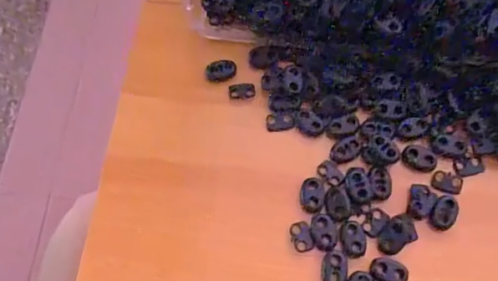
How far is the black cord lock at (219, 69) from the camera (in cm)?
33.3
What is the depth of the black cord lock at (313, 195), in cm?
30.1
